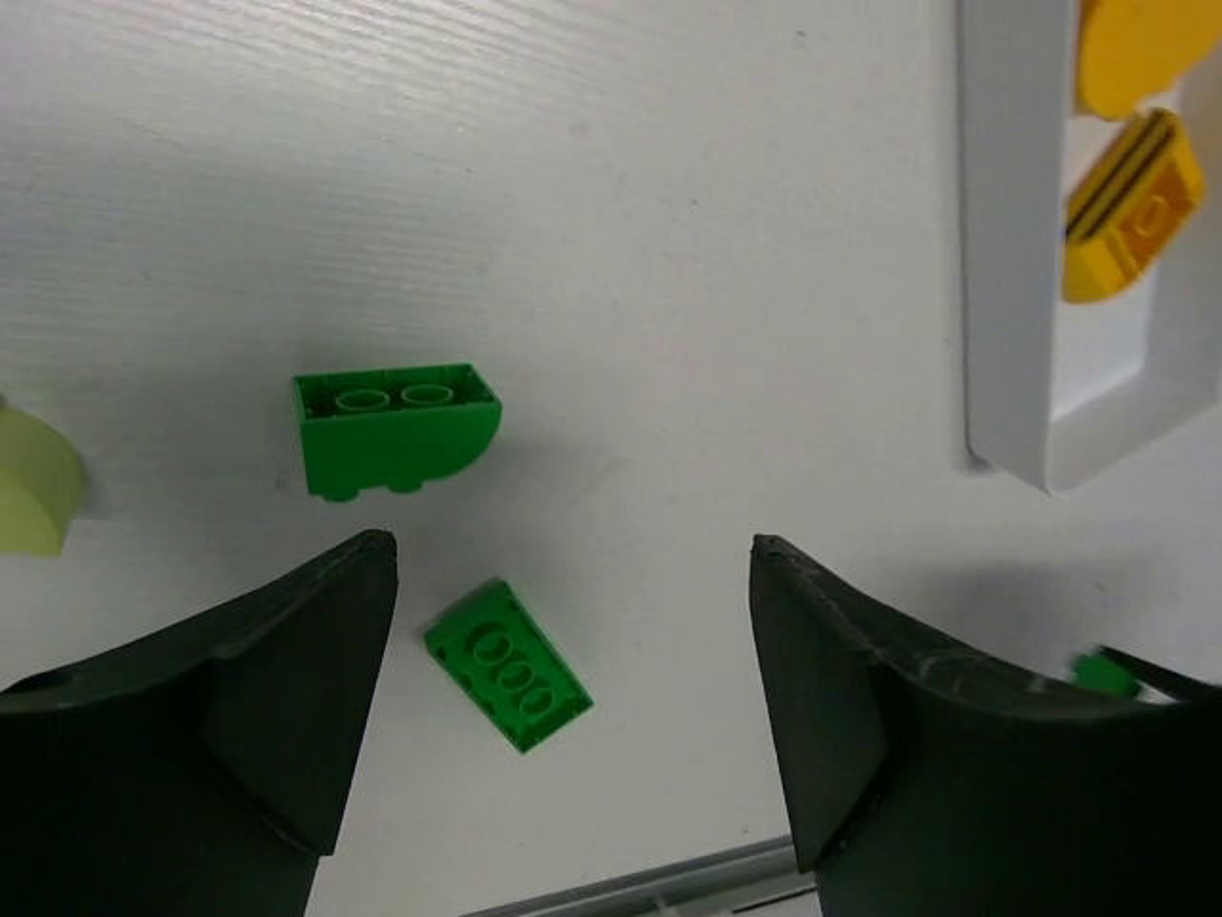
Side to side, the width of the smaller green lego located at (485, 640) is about 3.2 cm.
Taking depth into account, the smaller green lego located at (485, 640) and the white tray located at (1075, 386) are 27.1 cm apart.
